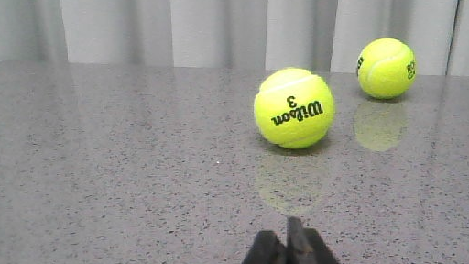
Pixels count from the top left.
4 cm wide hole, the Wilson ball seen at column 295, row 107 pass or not no
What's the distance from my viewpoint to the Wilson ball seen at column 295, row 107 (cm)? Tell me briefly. I'd say 37.1 cm.
